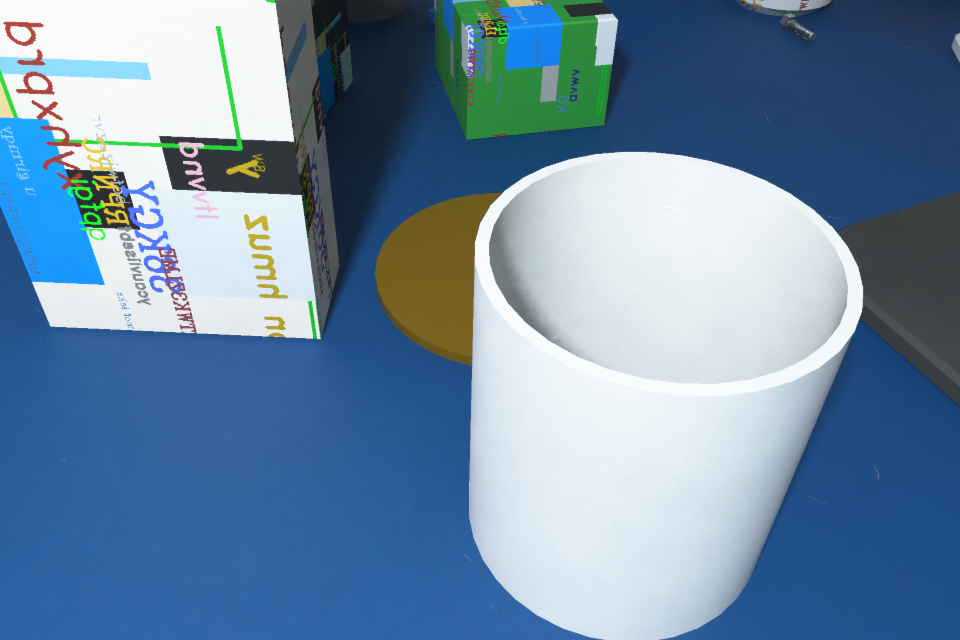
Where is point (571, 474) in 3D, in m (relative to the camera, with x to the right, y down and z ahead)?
(0.019, 0.032, 0.187)

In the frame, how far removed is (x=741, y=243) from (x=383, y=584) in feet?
0.419

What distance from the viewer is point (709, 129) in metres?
0.408

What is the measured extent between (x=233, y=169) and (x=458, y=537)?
122mm

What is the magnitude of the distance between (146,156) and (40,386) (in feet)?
0.282

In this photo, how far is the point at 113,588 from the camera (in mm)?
232

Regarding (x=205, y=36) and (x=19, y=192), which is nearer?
(x=205, y=36)

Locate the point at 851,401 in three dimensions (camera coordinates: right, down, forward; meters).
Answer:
(0.119, 0.026, 0.287)

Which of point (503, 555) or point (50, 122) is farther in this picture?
point (50, 122)

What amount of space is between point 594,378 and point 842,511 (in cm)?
12.9

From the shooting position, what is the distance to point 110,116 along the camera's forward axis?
24.6 centimetres

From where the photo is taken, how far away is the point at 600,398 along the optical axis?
0.168 m

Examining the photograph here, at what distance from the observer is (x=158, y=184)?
0.261m

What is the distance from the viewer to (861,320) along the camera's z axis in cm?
31.5

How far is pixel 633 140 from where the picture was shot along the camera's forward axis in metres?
0.400

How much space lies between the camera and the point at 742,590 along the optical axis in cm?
23.6

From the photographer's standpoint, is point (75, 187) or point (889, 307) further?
point (889, 307)

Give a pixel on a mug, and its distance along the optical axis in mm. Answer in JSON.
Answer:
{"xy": [628, 456], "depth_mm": 176}
